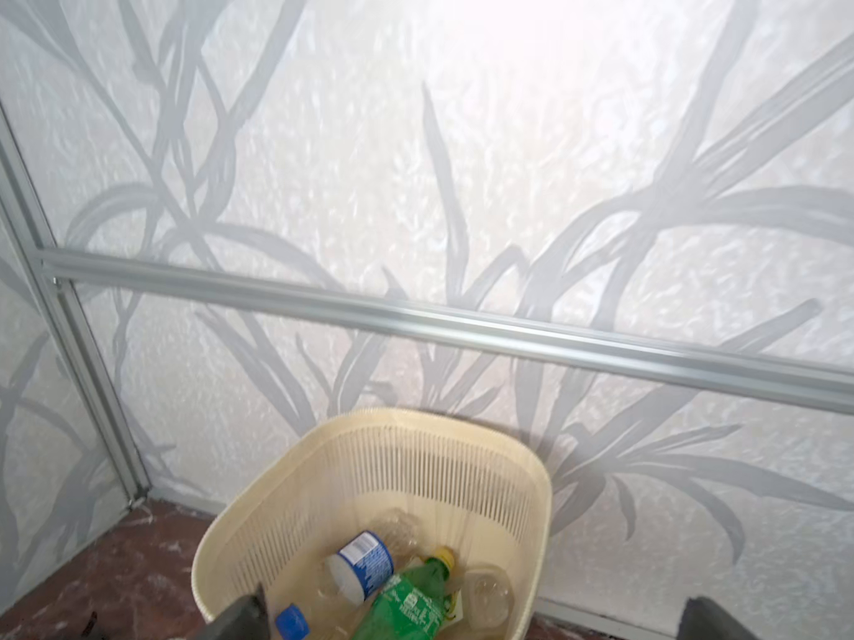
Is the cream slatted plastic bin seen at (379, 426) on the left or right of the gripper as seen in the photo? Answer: Pretty sure it's left.
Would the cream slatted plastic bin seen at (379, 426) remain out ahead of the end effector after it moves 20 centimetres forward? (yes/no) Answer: Yes
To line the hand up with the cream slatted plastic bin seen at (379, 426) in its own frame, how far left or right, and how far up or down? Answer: It's 9.3 centimetres to the left and 16.6 centimetres down in the gripper's frame.
